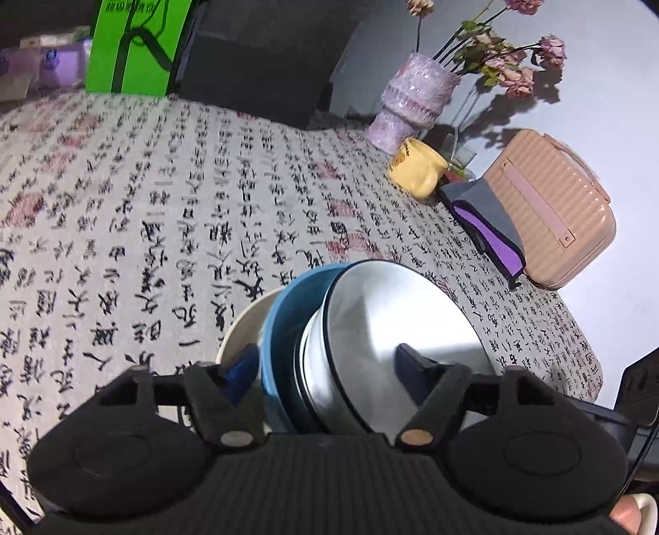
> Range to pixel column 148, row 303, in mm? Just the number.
216
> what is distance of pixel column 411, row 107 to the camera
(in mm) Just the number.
586
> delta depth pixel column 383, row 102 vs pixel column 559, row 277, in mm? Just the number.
84
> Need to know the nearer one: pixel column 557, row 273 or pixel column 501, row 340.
pixel column 501, row 340
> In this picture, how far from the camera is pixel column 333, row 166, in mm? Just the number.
507
